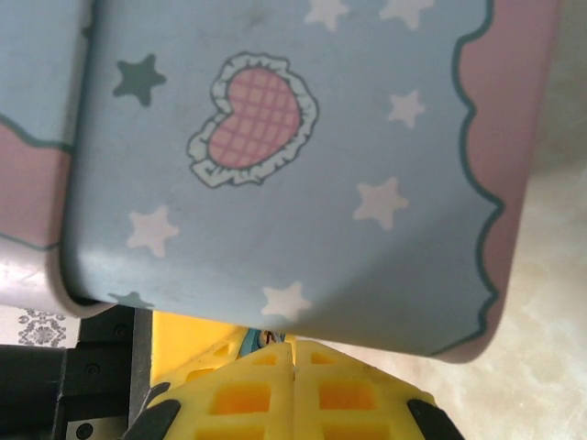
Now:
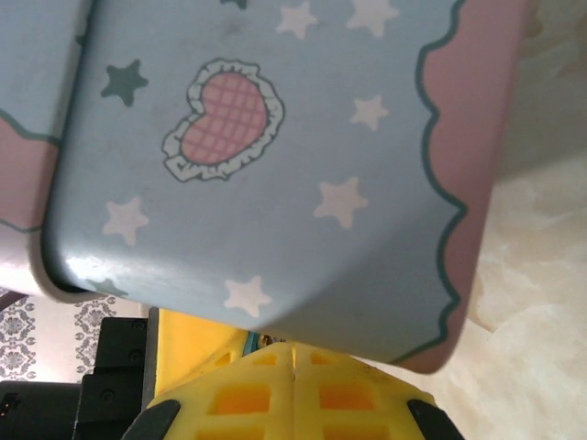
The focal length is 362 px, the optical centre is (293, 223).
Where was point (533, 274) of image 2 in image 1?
hidden
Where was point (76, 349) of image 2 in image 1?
[19, 334]
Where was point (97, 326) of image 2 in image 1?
[44, 310]
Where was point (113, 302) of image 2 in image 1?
hidden
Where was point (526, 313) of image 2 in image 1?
hidden
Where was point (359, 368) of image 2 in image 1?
on the gripper
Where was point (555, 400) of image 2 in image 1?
hidden
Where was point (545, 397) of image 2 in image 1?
hidden
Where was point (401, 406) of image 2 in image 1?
on the gripper
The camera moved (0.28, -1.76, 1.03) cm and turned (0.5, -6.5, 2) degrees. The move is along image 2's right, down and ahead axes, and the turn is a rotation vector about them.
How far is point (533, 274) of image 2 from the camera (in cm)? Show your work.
Match in image 1: hidden, so can't triangulate
Estimated depth ≈ 12.6 cm
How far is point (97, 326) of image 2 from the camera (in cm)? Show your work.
Match in image 1: (44, 310)
Lens distortion: small
Corrected for the turn = (44, 310) rotated by (-0.5, 6.5, -2) degrees = (103, 315)
Shift in y = 315 − 326 = -11 px
Pixels from centre = 315 − 223 = 92 px
Depth = (focal length × move down − pixels from centre × move ahead) / shift = (362 × (-1.76) − 92 × 1.03) / (-11) = (-637.12 − 94.76) / (-11) = -731.88 / (-11) = 66.5 cm
